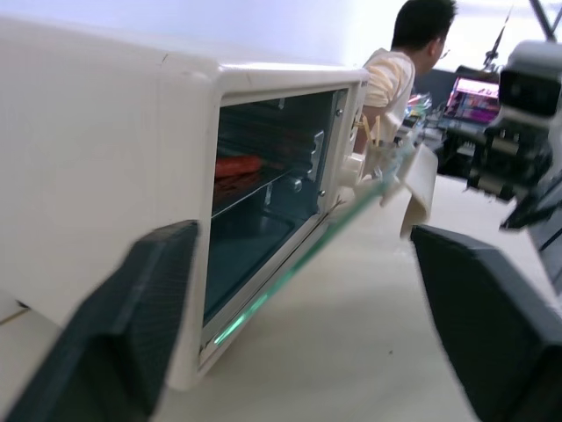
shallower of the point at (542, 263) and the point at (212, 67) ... the point at (212, 67)
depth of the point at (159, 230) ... 0.093 m
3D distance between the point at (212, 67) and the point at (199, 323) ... 0.117 m
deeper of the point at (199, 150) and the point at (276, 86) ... the point at (276, 86)
